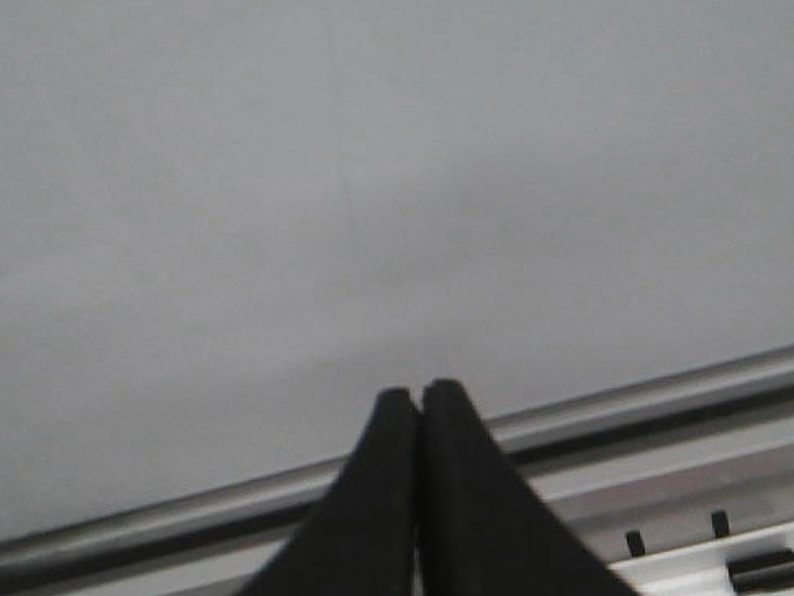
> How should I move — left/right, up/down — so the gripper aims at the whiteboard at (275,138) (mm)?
Left 43 mm and up 12 mm.
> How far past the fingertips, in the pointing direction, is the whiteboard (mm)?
135 mm.
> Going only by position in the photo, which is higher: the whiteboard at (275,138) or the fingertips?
The whiteboard at (275,138).
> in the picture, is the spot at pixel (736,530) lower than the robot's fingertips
Yes.
